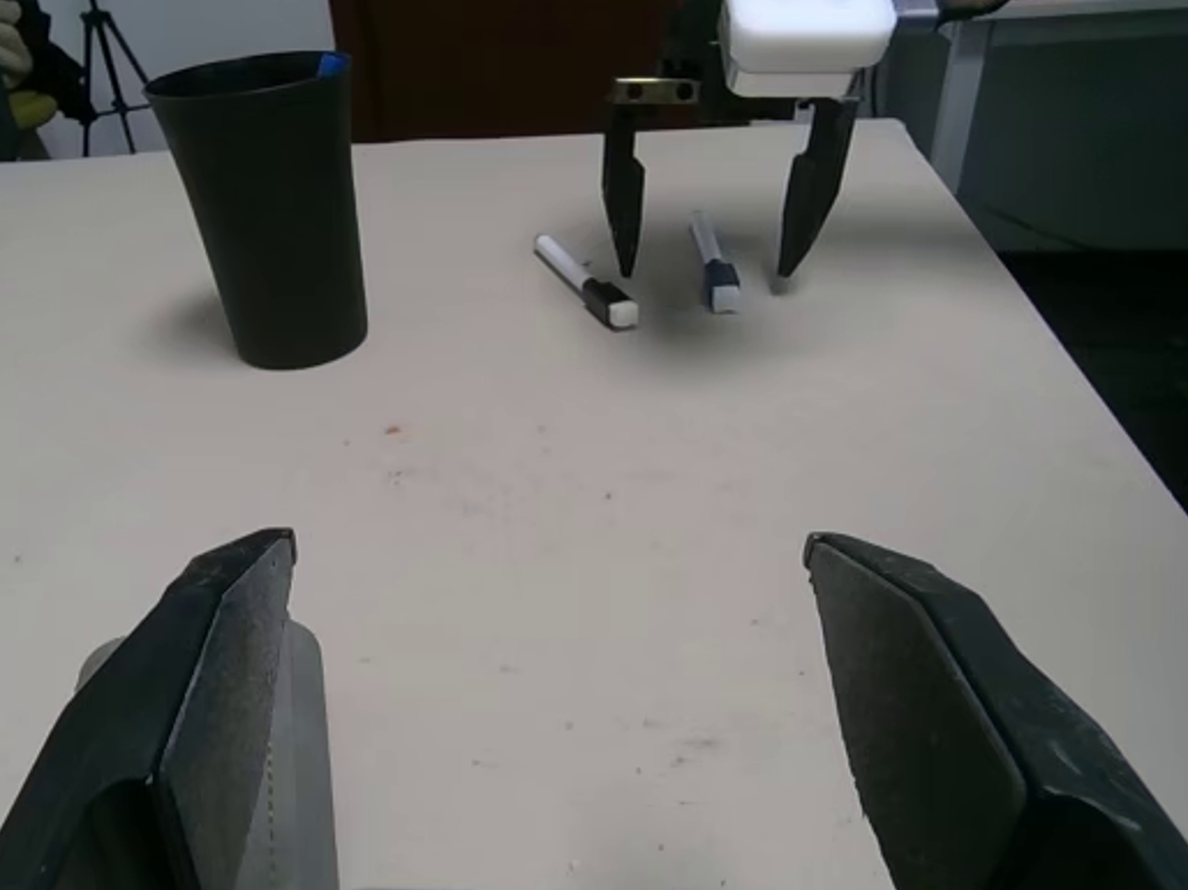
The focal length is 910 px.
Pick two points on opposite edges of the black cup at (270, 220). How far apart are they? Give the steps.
Actual size ~ 13.4 cm
Edge pixels: (244, 58), (295, 368)
Apparent size = sqrt((295 - 244)**2 + (368 - 58)**2) = 314 px
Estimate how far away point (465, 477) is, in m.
0.31
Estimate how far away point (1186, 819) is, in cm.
17.9
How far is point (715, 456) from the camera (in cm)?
30.2
